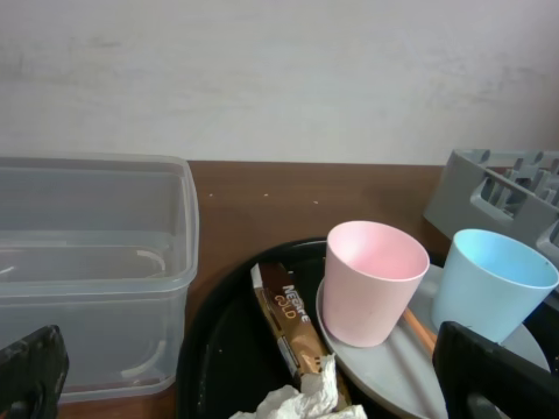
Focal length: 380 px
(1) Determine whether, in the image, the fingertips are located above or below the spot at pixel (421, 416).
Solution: In the image, the fingertips are above the spot at pixel (421, 416).
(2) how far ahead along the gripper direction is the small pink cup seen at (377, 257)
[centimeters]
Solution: Looks like 20.3cm.
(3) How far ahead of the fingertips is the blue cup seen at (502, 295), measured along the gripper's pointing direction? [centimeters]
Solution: 15.3cm ahead.
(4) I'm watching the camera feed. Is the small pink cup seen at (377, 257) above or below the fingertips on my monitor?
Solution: The small pink cup seen at (377, 257) appears above the fingertips in the picture.
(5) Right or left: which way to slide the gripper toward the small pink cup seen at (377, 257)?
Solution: The answer is right.
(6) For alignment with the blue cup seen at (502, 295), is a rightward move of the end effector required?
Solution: yes
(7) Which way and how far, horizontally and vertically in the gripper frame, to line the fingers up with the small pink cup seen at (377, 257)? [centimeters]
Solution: You'd move 10.7cm to the right and 10.7cm down.
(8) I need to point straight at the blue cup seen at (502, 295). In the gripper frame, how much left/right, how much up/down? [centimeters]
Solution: It's 18.6cm to the right and 10.7cm down in the gripper's frame.
